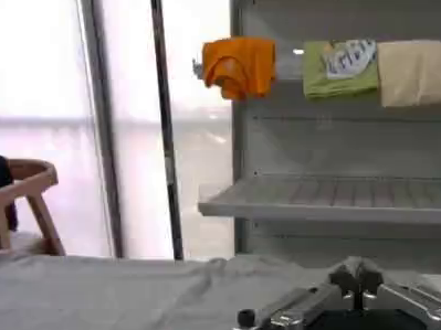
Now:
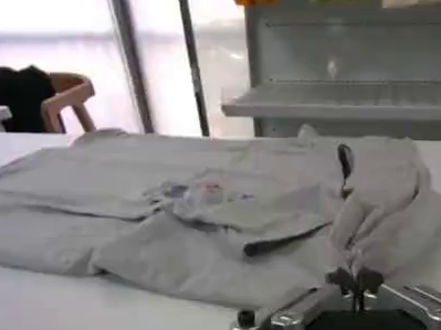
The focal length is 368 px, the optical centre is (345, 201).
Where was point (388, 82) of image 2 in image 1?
[381, 178]
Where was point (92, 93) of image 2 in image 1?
[54, 182]
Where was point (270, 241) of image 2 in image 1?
out of view
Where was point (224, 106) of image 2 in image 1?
[202, 205]
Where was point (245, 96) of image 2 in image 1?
[226, 193]
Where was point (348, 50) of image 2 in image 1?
[339, 145]
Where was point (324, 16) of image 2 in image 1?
[315, 111]
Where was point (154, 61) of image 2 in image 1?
[130, 151]
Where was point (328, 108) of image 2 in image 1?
[320, 210]
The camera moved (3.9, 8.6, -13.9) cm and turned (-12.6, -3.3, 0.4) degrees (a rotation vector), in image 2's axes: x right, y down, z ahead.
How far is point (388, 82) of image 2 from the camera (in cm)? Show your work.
Match in image 1: (381, 178)
Lens distortion: small
With the camera's turn undone = (381, 178) rotated by (12.6, 3.3, -0.4) degrees = (404, 93)
Parallax in x = 404 - 388 = 16 px
Pixels from centre = 404 - 345 = 59 px
Depth = (focal length · move right - pixels from centre · move ahead) / parallax = (368 · 3.9 - 59 · (-13.9)) / 16 = (1435.2 - (-820.1)) / 16 = 2255.3 / 16 = 141.0 cm
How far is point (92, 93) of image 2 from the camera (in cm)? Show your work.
Match in image 1: (54, 182)
Lens distortion: too large to triangulate
Depth ≈ 155.6 cm
